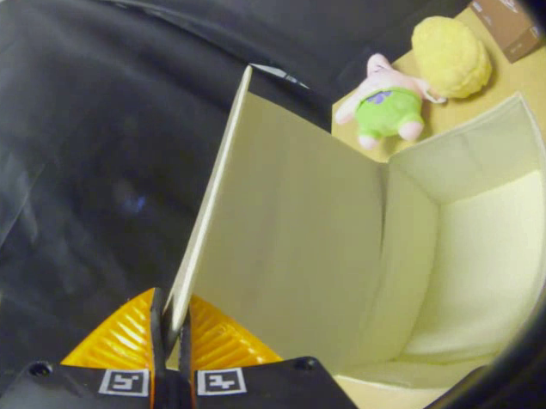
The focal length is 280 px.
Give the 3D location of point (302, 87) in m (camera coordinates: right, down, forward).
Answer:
(0.123, -0.433, 0.868)

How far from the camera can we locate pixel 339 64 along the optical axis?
2.529ft

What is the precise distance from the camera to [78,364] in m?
0.065

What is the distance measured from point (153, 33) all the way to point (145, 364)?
89.3cm

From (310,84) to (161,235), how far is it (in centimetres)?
72.9

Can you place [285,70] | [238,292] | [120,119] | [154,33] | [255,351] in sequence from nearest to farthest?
[255,351], [238,292], [120,119], [154,33], [285,70]

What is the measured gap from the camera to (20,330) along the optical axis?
0.340 meters

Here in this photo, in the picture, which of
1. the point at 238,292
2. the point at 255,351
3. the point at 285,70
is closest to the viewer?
the point at 255,351

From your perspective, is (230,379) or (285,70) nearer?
(230,379)

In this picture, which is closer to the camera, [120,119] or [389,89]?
[389,89]

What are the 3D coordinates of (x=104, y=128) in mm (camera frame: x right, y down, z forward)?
(-363, -195, 519)

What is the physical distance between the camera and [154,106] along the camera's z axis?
59.0 cm

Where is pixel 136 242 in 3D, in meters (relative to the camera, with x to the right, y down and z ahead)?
(-0.266, 0.093, 0.510)

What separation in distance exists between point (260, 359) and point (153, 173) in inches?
21.68

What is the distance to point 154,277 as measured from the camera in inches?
20.21

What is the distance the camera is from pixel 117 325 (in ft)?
0.317

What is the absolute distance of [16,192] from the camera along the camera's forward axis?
394mm

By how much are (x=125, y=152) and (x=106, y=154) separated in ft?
0.139

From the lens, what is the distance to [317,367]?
0.261ft

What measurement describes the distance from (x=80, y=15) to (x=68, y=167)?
0.624 m

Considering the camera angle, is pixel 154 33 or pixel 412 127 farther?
pixel 154 33

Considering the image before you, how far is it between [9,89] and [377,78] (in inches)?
33.58

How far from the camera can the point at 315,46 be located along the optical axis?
2.389 feet
